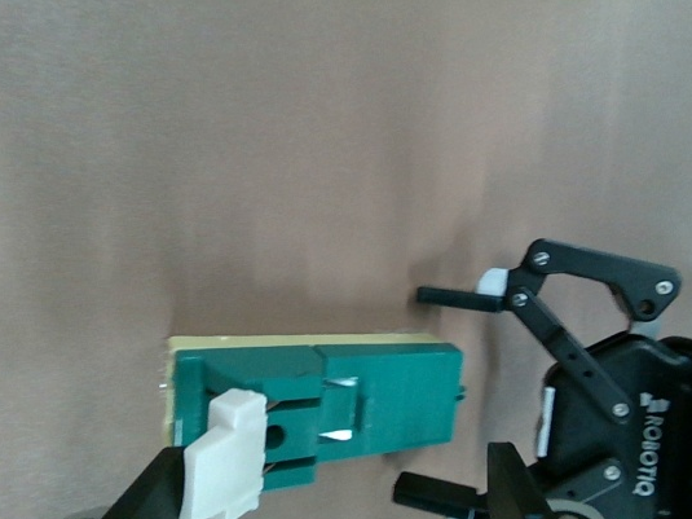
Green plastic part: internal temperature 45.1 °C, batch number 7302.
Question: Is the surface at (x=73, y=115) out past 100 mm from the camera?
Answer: Yes

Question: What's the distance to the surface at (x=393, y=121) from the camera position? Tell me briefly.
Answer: 220 mm or so.

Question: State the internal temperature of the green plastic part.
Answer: The internal temperature of the green plastic part is 45.1 °C.

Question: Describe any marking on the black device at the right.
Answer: It has the brand name ROBOTIQ printed on it in white letters, with a small logo beside it.

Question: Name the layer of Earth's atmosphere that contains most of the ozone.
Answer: Most of the ozone is found in the stratosphere.

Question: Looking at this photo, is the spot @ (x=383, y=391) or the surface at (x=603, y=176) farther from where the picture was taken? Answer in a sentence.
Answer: It's the surface at (x=603, y=176).

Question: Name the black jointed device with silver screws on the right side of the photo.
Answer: A robotic gripper

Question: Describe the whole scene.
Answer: A green plastic part with a pale yellow edge lies on a plain brownish-grey surface, with a white piece in front of its lower left. A black robotic gripper reaches in from the right, and dark finger-like parts show along the bottom edge.

